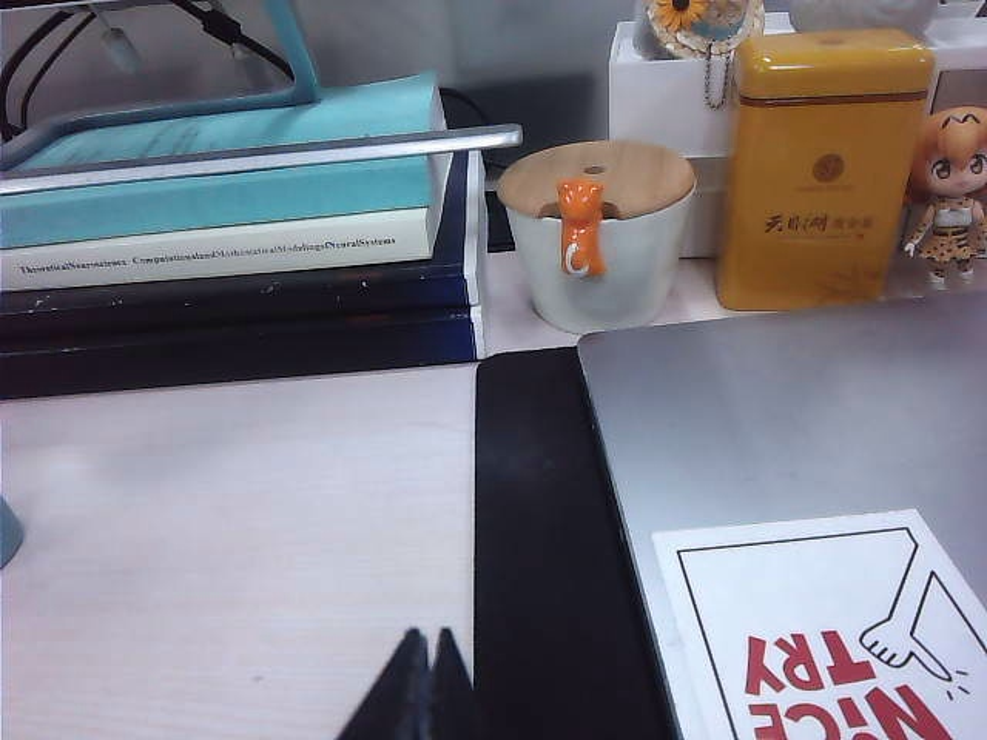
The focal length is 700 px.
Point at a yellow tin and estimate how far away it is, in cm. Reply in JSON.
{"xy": [827, 162], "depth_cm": 33.2}
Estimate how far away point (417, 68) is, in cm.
56.1
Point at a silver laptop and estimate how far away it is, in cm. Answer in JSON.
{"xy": [771, 417], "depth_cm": 29.9}
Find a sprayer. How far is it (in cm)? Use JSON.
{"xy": [6, 532], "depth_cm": 29.4}
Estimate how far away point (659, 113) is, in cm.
37.7
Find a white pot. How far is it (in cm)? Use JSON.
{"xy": [594, 239], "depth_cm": 33.8}
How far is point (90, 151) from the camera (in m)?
0.432
